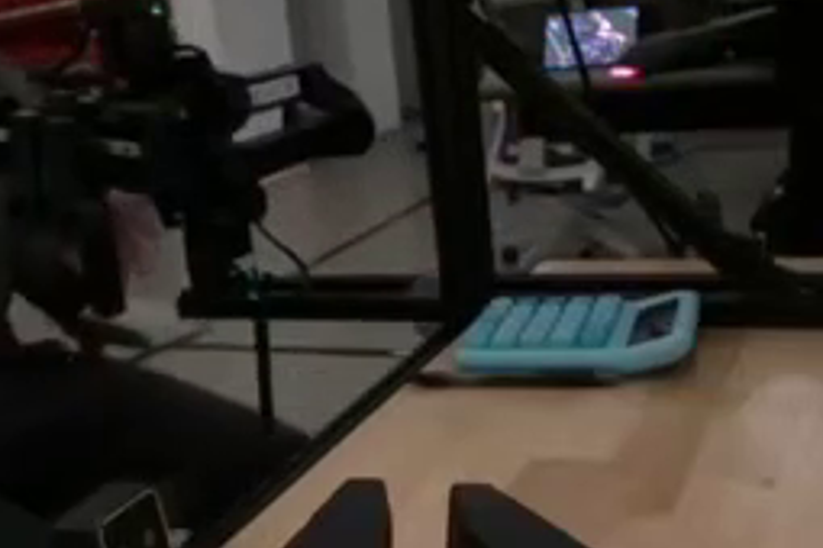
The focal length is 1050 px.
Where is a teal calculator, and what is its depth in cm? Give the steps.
Location: (601, 336)
Edges: (462, 340), (694, 332)
Size in the image = √((694 - 462)² + (340 - 332)²) = 232 px
Real size ≈ 14.7 cm
Distance from the camera = focal length × real size / size in the image = 1050 × 14.7 / 232 = 66.5 cm
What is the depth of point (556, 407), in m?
0.64
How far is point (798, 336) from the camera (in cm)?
68.4
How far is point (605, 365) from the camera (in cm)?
65.6
